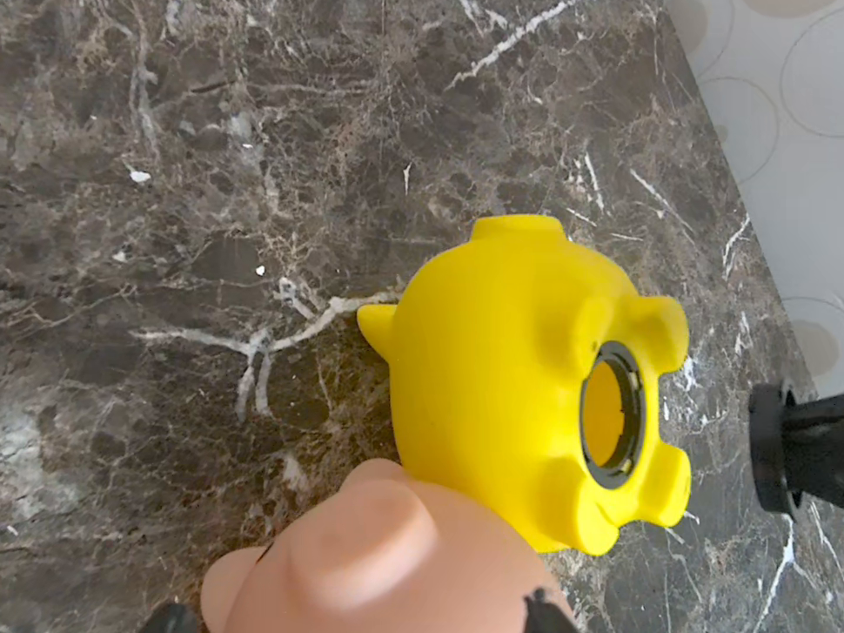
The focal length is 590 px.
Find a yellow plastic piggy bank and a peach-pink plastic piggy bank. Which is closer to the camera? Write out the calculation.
Yellow plastic piggy bank: at (523, 341), depth ~ 18.4 cm
Peach-pink plastic piggy bank: at (366, 621), depth ~ 13.4 cm
Comparison: 13.4 < 18.4
Answer: peach-pink plastic piggy bank
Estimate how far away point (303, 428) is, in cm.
23.5
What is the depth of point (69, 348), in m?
0.193
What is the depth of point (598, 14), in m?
0.464
